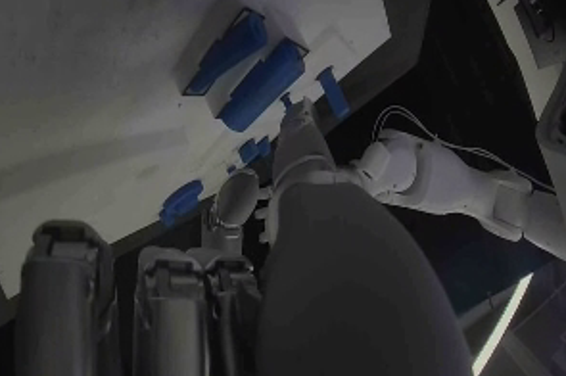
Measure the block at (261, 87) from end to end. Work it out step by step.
Real span ≈ 6.6 cm
Endpoints: (225, 123), (300, 49)
Span in pixels = √((300 − 225)² + (123 − 49)²) = 105 px
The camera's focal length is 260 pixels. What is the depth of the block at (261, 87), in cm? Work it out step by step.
Distance from the camera = focal length × real span / span in pixels = 260 × 6.6 / 105 = 16.3 cm
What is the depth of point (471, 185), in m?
0.46
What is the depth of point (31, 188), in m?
0.12
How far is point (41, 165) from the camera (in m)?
0.12
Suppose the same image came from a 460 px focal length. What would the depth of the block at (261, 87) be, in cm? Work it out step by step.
Distance from the camera = focal length × real span / span in pixels = 460 × 6.6 / 105 = 28.9 cm
